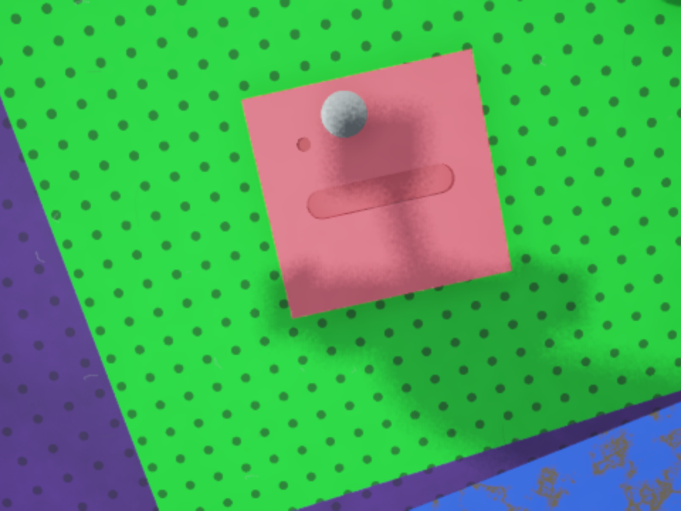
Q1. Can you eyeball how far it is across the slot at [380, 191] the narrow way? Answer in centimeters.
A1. Roughly 1.8 cm.

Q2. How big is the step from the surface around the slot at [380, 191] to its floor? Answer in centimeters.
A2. Roughly 0.9 cm.

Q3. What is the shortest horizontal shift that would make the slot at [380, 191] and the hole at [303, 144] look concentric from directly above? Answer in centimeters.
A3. Roughly 5.4 cm.

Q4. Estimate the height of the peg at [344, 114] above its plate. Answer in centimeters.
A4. Roughly 0.8 cm.

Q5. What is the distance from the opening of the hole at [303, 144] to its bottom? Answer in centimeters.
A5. Roughly 1.1 cm.

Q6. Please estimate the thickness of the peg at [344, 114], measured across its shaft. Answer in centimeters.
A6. Roughly 2.7 cm.

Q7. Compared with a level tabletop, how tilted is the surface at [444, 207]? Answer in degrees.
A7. Roughly 0 degrees.

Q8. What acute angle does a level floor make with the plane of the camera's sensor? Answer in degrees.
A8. Roughly 9 degrees.

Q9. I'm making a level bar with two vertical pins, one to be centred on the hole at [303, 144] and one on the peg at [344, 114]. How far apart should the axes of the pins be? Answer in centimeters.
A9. Roughly 3.0 cm.

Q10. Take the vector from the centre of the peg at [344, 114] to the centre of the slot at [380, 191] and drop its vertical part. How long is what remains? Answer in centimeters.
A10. Roughly 5.1 cm.

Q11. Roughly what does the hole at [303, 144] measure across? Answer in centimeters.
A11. Roughly 0.9 cm.

